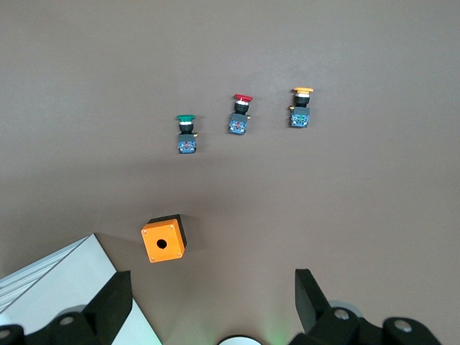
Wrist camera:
**Question:** For alignment with the orange box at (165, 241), would you move the gripper left or right?
**Answer:** left

**Question:** how far ahead along the gripper direction is the orange box
[millimeters]
**Answer:** 409mm

